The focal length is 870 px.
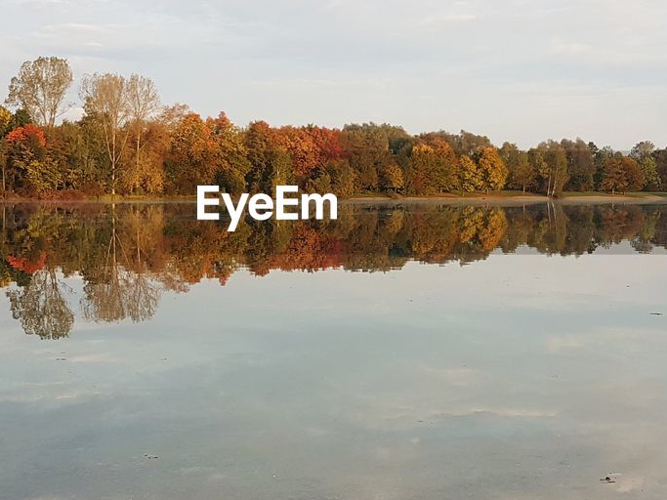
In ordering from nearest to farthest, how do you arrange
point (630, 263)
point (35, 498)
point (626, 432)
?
point (35, 498) → point (626, 432) → point (630, 263)

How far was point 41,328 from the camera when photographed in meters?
15.0

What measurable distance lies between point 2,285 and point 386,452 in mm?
14447

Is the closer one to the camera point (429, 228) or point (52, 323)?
point (52, 323)

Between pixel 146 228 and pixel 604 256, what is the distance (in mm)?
22746

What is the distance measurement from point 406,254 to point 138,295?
12.3 metres

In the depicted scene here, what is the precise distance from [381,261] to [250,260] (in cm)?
406

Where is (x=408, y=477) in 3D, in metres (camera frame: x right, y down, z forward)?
(0.66, 1.99, 7.74)

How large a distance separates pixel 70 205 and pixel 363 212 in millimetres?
25248

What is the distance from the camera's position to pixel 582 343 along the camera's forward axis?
13.9 metres

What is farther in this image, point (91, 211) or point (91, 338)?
point (91, 211)

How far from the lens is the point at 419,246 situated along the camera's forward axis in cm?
3286

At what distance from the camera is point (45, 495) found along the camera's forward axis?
7.35m

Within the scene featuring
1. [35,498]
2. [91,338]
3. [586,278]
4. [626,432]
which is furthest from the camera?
[586,278]

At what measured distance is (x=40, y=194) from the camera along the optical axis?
80.3 m

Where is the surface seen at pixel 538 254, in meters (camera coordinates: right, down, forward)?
(7.13, 0.14, 30.11)

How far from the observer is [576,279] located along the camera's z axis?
22378 millimetres

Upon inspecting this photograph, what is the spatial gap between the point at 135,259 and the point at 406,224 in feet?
81.3

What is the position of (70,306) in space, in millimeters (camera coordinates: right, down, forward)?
(-5220, 1102, 17477)

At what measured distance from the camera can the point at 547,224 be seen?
5262cm

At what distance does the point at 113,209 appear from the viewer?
2599 inches

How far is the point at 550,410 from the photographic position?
991 centimetres

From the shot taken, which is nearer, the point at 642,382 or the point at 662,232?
the point at 642,382
